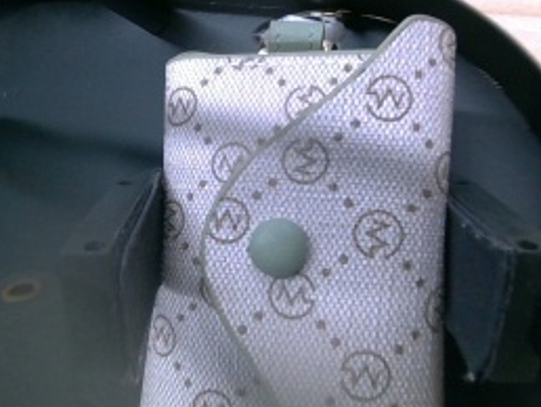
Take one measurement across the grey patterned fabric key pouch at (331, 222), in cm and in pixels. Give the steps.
Real span ≈ 5.3 cm
Edges: (167, 216), (443, 227)
Apparent span = sqrt((443 - 167)^2 + (227 - 216)^2) = 276 px
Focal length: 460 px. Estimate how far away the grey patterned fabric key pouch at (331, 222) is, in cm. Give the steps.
Depth = focal length * real span / apparent span = 460 * 5.3 / 276 = 8.8 cm
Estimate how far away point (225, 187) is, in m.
0.088
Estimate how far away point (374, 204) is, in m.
0.081
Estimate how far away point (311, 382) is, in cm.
8.3
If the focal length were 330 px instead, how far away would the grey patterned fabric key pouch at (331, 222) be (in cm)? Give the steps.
Depth = focal length * real span / apparent span = 330 * 5.3 / 276 = 6.3 cm
